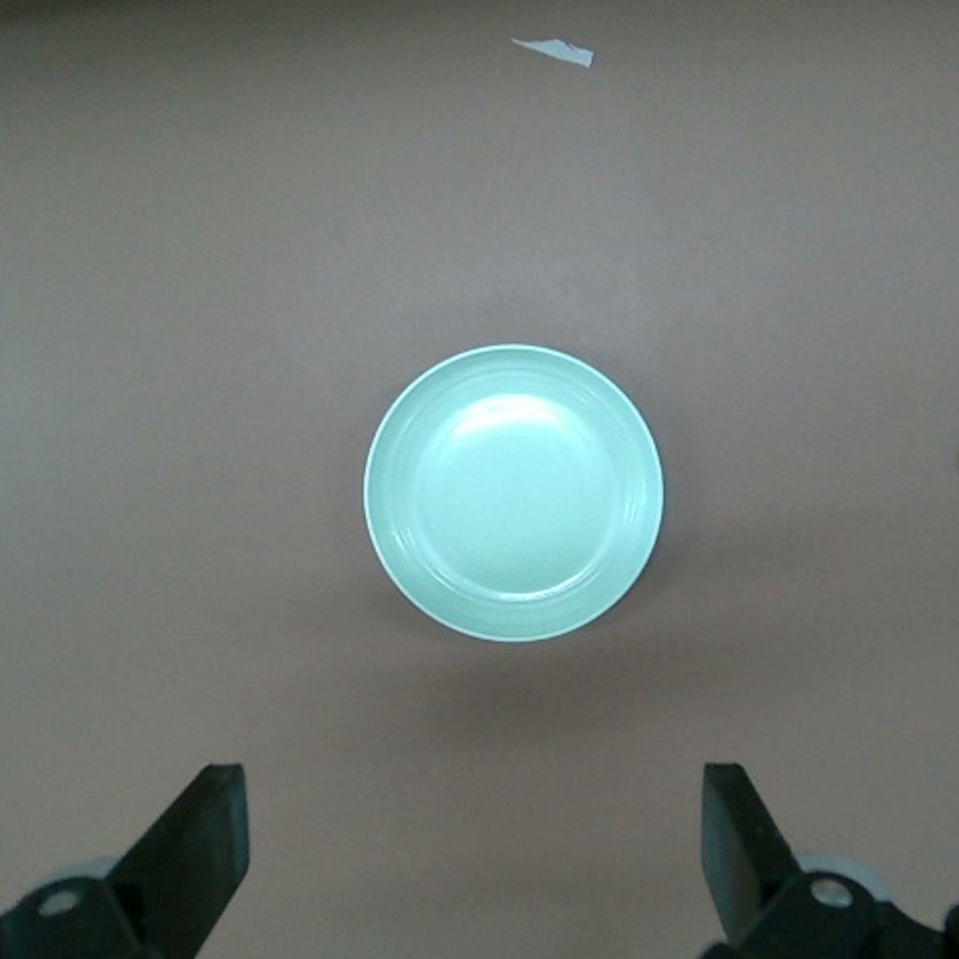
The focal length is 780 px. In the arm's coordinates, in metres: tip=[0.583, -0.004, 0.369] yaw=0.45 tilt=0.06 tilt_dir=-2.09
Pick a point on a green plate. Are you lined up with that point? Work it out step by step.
Green plate: at (512, 478)
Spot straight below the gripper: (536, 514)
Gap right in the image ≈ -0.017 m
Gap up in the image ≈ 0.025 m
Image right, in the arm's axes = (cos(yaw), sin(yaw)) = (cos(0.45), sin(0.45)) = (0.900, 0.435)
Image up, in the arm's axes = (-sin(yaw), cos(yaw)) = (-0.435, 0.900)
Move = gap right × image right + gap up × image up = -0.017 × (0.900, 0.435) + 0.025 × (-0.435, 0.900) = (-0.026, 0.015) m
Target = tip + move = (0.583, -0.004) + (-0.026, 0.015) = (0.557, 0.011) m
Distance to move = √((-0.026)² + 0.015²) = 0.030 m
Lined up (within 0.02 m)? 0.030 ≥ 0.02, so no
